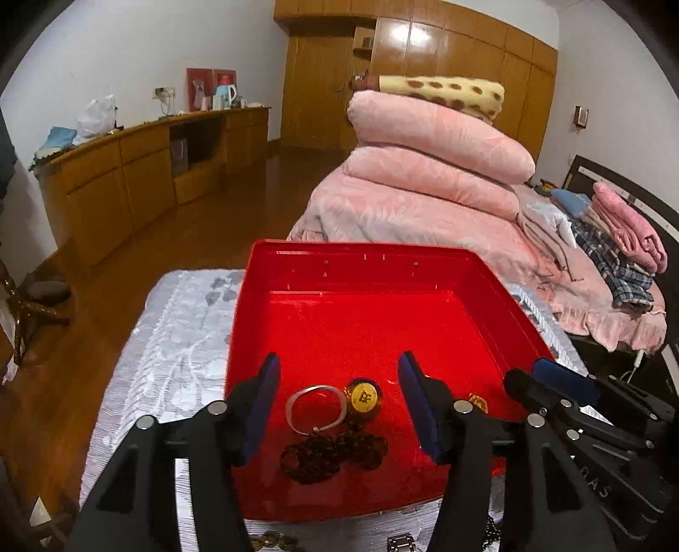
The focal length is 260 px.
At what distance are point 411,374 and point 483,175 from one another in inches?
34.77

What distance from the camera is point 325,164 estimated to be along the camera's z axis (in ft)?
8.631

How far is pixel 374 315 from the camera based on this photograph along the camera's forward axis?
280mm

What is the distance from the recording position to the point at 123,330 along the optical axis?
74.1 centimetres

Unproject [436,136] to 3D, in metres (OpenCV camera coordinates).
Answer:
(0.292, -0.461, 0.650)

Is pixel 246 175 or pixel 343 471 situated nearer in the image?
pixel 343 471

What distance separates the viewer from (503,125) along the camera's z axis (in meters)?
2.216

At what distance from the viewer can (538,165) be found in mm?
2308

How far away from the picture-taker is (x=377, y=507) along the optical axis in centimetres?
13.1

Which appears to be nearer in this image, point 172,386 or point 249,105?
point 172,386

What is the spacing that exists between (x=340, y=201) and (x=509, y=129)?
10.133ft

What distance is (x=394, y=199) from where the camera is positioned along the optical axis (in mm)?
723

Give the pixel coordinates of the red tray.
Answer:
[262,314]

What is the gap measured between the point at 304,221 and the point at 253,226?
80.6 centimetres

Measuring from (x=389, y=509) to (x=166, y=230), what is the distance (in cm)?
161.6

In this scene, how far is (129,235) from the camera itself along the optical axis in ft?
3.599

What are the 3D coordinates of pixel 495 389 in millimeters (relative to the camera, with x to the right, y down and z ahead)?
(156, 100, 215)

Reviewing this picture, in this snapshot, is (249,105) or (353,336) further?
(249,105)
